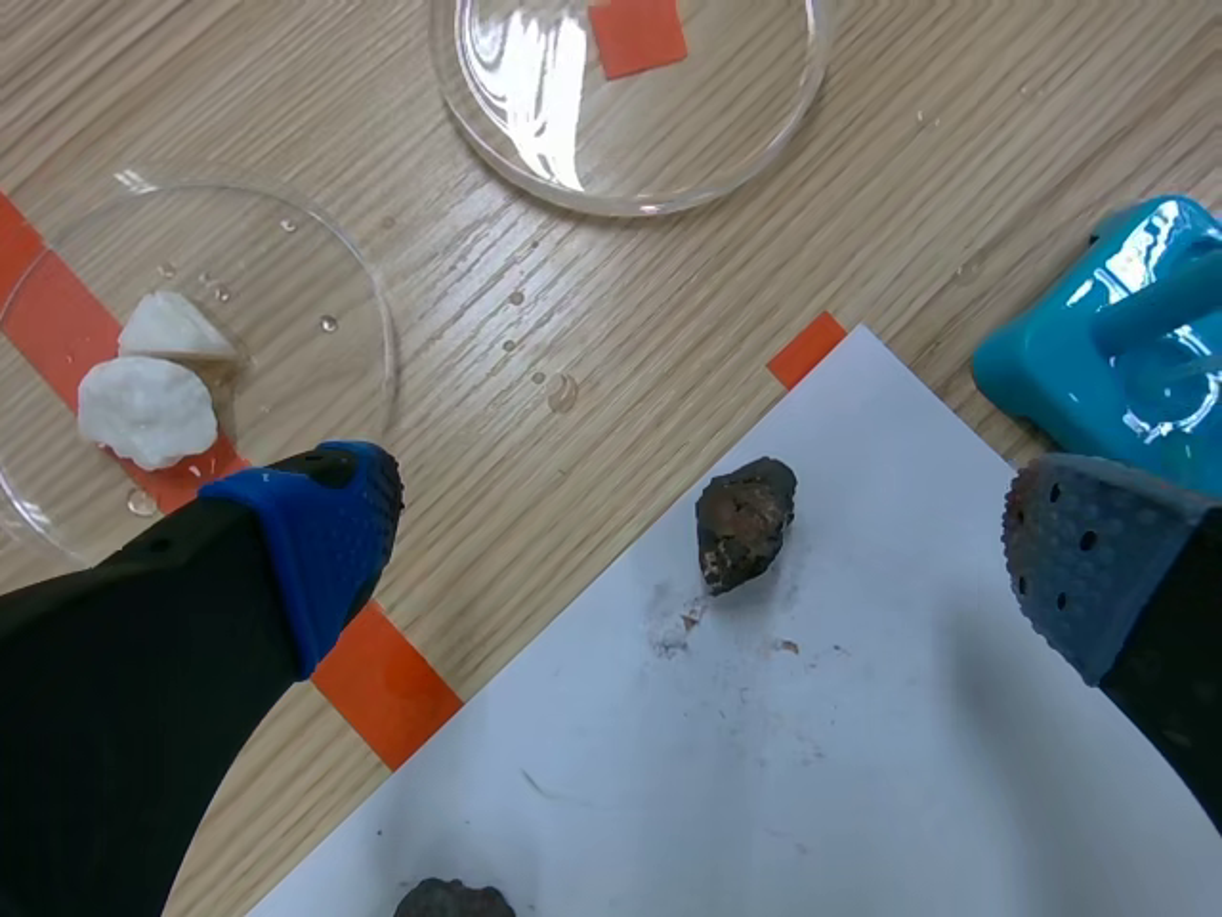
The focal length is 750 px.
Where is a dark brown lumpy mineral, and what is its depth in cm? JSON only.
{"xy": [743, 522], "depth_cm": 14.0}
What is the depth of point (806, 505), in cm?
16.1
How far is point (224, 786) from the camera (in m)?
0.151
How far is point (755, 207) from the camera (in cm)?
17.2
